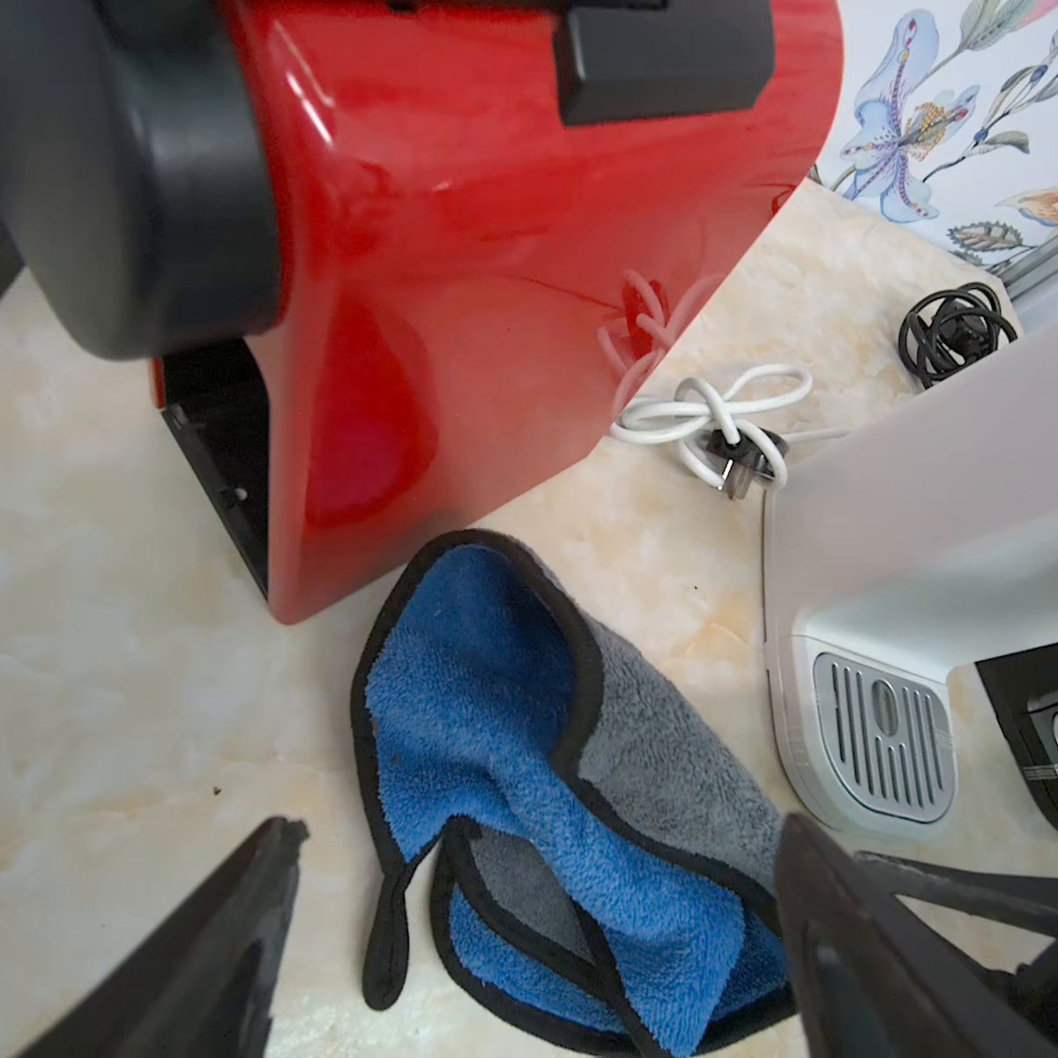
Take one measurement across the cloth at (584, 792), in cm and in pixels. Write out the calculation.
True span ≈ 12.8 cm
Opposite edges: (364, 801), (757, 785)
Span in the image = sqrt((757 - 364)^2 + (801 - 785)^2) = 393 px
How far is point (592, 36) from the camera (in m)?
0.109
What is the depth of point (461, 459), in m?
0.205
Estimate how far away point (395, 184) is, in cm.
9.6
